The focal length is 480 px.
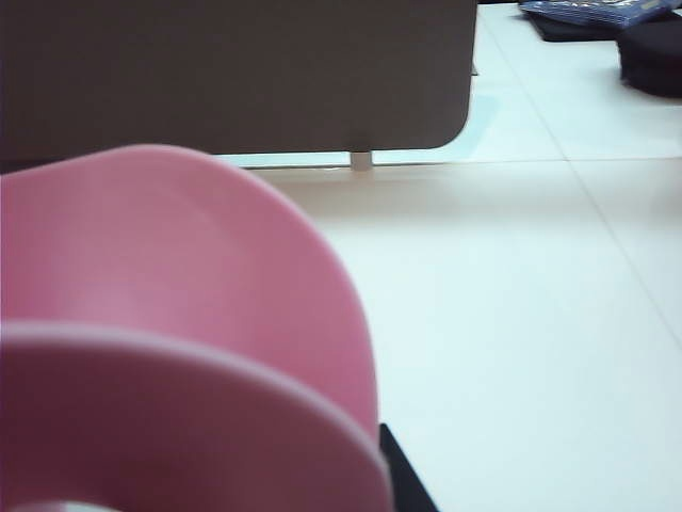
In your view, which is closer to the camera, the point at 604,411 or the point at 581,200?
the point at 604,411

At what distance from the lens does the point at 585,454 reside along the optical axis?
0.781ft

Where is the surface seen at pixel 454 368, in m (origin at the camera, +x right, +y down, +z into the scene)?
(0.063, 0.067, 0.285)

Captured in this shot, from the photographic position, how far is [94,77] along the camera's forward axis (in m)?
0.445

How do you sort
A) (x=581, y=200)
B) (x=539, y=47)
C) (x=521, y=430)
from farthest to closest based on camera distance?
1. (x=539, y=47)
2. (x=581, y=200)
3. (x=521, y=430)

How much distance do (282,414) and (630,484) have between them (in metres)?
0.233

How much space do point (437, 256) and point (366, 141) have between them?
157 mm

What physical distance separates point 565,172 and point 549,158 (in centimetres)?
3.0

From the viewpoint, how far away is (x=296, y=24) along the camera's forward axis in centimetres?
40.4

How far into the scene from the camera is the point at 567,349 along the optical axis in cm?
29.2

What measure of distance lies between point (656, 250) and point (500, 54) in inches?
20.38

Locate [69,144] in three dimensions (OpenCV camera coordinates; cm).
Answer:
(-28.1, -11.1, 49.4)

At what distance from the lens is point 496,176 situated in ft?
1.525

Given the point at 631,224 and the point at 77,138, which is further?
the point at 77,138

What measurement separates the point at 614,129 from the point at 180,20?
1.480 ft

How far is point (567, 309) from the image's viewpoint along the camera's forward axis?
31.8 centimetres

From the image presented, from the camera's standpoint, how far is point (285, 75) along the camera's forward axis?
43.3cm

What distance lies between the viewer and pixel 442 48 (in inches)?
16.18

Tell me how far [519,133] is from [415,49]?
18.7 centimetres

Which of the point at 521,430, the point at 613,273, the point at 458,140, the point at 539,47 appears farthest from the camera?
the point at 539,47

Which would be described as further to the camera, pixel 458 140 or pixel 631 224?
pixel 458 140

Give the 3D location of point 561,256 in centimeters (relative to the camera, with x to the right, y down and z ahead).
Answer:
(15.9, 0.2, 36.2)

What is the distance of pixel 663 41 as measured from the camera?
23.38 inches
